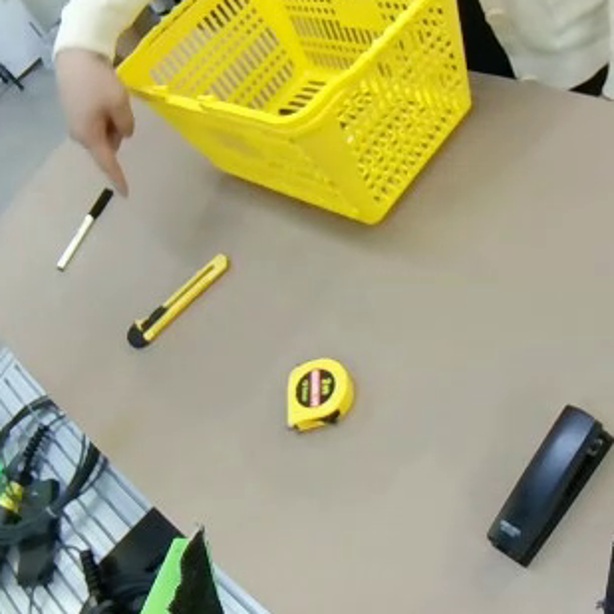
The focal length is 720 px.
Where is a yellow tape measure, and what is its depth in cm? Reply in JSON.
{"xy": [320, 392], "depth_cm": 63.0}
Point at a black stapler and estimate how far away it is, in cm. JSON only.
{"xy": [577, 442], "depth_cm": 48.9}
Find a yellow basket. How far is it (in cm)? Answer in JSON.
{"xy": [308, 68], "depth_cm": 90.8}
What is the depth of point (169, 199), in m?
0.900
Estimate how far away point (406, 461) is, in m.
0.587
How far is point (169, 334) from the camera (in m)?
0.767
